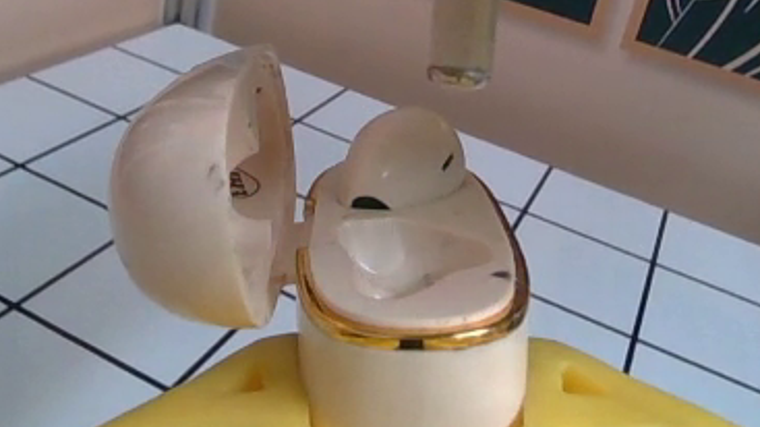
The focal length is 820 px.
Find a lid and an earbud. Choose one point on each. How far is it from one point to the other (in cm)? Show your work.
Lid: at (201, 187), depth ≈ 7.0 cm
Earbud: at (404, 160), depth ≈ 9.1 cm
Gap across the image ≈ 1.8 cm
Depth gap = 9.1 - 7.0 = 2.1 cm
Straight-line distance = √(gap across the image² + depth gap²) = √(1.8² + 2.1²) = 2.8 cm
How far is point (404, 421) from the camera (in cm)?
6.9
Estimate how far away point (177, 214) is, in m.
0.07
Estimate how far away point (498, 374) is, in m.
0.07
